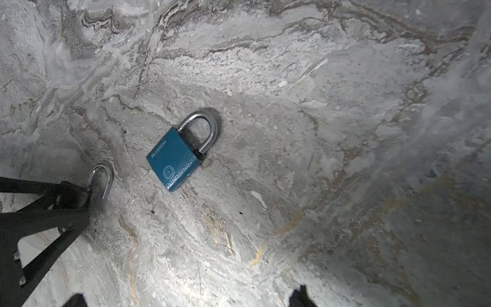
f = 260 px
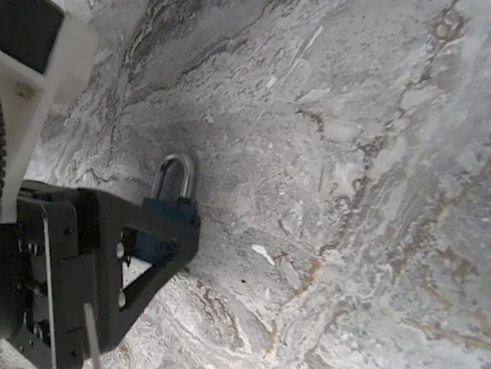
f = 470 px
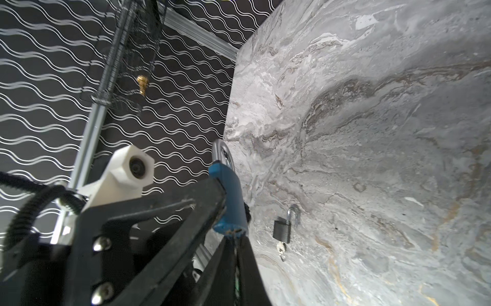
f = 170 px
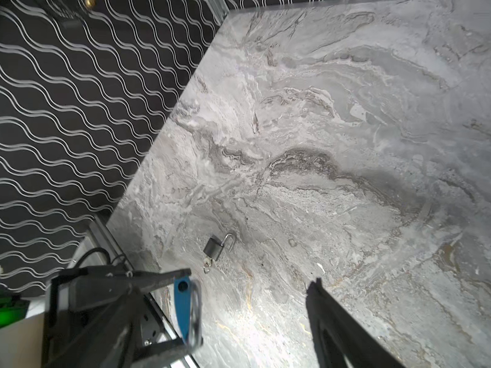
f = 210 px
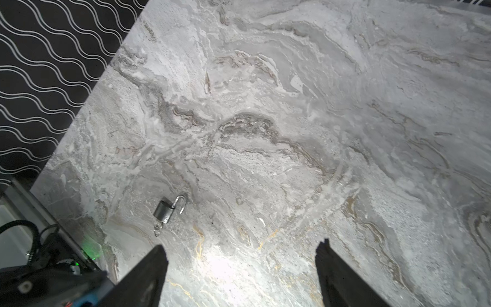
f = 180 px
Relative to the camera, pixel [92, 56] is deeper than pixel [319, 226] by 0.191 m.
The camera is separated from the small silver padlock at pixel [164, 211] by 0.341 m.
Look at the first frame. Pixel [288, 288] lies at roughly 0.171 m from the camera.
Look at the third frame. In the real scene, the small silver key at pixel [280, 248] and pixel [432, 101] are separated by 0.273 m, point to point.
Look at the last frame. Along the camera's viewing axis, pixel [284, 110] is 0.346 m out.
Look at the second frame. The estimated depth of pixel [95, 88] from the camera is 0.354 m.
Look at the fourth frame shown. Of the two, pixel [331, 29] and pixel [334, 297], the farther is pixel [331, 29].
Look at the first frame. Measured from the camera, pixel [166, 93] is 0.223 m away.
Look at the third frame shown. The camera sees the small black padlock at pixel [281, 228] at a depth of 0.301 m.
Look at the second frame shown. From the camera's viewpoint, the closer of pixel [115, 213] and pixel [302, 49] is pixel [115, 213].
